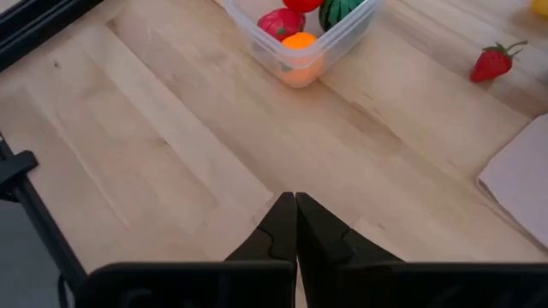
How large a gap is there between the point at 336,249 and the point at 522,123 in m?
0.34

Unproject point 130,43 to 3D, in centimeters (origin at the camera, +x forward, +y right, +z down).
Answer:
(39.4, -20.3, -16.2)

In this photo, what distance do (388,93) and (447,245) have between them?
0.17 m

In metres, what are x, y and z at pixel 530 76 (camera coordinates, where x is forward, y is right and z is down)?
(0.311, 0.292, -0.091)

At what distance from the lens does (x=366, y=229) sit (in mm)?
272

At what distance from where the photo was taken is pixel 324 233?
0.07 m

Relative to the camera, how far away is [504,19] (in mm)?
341

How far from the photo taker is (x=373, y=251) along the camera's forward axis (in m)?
0.06

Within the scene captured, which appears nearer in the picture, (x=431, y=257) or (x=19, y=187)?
(x=431, y=257)

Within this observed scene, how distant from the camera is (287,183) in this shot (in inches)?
11.70

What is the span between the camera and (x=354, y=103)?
322 mm

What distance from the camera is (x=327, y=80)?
337 mm

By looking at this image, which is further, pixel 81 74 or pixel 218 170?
pixel 81 74

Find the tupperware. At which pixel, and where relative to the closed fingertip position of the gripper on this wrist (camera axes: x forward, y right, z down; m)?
[299, 34], offset (0.194, 0.019, -0.152)

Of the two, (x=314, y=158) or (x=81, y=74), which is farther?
(x=81, y=74)

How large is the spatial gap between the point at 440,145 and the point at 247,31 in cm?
23.4

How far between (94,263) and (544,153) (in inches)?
18.68

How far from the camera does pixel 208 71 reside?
1.185 feet
